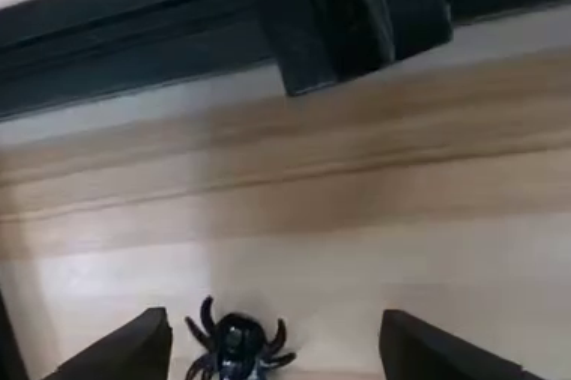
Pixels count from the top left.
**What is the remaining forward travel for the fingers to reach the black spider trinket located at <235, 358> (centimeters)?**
0.6 centimeters.

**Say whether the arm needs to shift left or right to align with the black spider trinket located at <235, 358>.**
Left.

